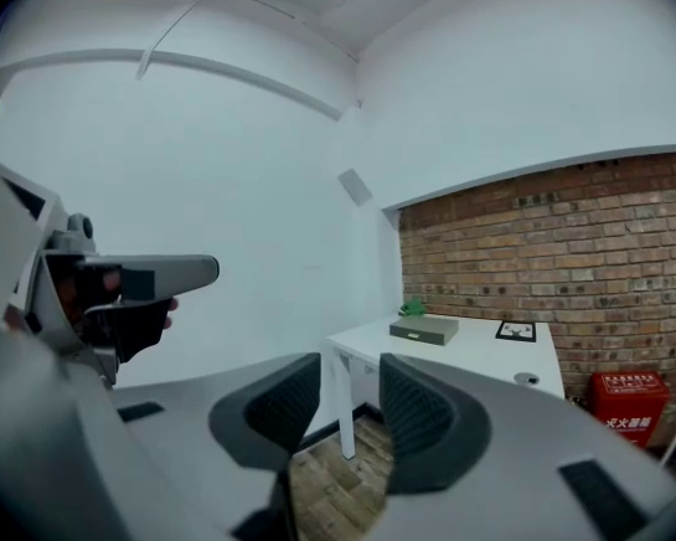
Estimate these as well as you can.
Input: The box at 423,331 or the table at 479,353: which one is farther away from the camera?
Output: The box
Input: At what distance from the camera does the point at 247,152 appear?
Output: 784 mm
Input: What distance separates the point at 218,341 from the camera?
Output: 699 mm
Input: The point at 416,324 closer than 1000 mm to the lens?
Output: Yep
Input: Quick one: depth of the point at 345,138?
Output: 1065 mm
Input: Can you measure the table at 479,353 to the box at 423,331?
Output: 211 mm
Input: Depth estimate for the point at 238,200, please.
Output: 769 mm
